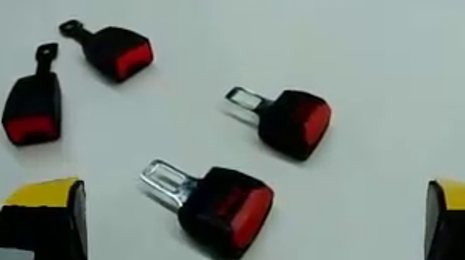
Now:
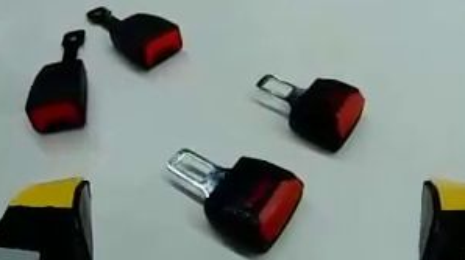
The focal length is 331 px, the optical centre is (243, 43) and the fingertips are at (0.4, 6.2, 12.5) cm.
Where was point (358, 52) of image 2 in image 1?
[325, 62]
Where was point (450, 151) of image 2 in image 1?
[420, 154]
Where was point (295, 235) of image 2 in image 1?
[267, 243]
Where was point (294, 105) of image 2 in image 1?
[262, 116]
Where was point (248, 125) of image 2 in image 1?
[218, 136]
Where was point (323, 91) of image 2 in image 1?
[291, 102]
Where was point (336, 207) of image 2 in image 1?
[306, 215]
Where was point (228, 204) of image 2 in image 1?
[202, 212]
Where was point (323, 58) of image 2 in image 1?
[291, 69]
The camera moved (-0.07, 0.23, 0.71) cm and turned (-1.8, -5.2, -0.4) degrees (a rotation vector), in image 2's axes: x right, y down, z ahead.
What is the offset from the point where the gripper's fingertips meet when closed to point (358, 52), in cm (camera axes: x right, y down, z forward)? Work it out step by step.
In image 1: (325, 62)
Lens distortion: small
Without the rotation = (325, 62) rotated by (1.8, 5.2, 0.4) degrees = (357, 53)
Parallax in x = 357 - 358 = -1 px, too small to triangulate
Depth ≈ 34.1 cm
Right of the camera ≈ 12.3 cm
Down from the camera ≈ 0.9 cm
Offset = (right, down, depth) - fingertips = (12.3, 0.9, 34.1) - (0.4, 6.2, 12.5) = (11.9, -5.3, 21.6) cm
Between the fingers? no
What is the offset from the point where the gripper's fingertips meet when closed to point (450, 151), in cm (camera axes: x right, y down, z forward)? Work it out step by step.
In image 1: (420, 154)
Lens distortion: too large to triangulate
Depth ≈ 22.5 cm
Right of the camera ≈ 17.1 cm
Down from the camera ≈ 9.0 cm
Offset = (right, down, depth) - fingertips = (17.1, 9.0, 22.5) - (0.4, 6.2, 12.5) = (16.7, 2.8, 10.0) cm
Between the fingers? no
